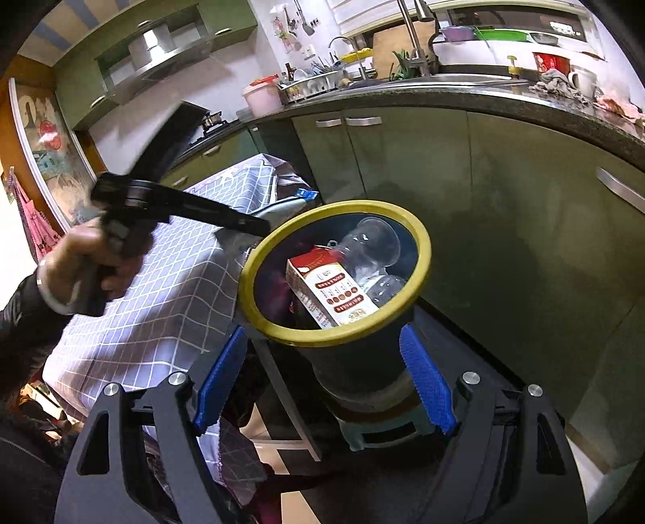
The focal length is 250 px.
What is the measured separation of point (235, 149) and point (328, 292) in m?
1.741

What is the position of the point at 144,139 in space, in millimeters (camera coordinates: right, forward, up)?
(-1567, 1595, 1129)

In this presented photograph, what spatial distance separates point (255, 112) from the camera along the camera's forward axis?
1.269m

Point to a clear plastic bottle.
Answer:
(370, 242)

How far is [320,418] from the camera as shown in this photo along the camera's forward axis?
2.424 feet

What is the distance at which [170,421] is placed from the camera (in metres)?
0.051

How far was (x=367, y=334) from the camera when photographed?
0.202 meters

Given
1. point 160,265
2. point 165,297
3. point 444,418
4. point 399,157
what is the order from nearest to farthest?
point 444,418, point 165,297, point 160,265, point 399,157

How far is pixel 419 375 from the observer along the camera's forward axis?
3.55 inches

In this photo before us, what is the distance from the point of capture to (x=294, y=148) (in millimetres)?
1104

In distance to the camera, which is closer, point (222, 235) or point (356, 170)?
point (222, 235)

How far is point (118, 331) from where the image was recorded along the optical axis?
241mm

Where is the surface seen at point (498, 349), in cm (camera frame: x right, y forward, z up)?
(52.2, 56.7, -24.6)

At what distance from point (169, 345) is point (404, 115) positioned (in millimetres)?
566

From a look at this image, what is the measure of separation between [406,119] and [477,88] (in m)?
0.180

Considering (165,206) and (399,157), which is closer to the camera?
(165,206)

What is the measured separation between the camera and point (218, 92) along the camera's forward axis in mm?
1726

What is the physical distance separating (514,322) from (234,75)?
2595mm
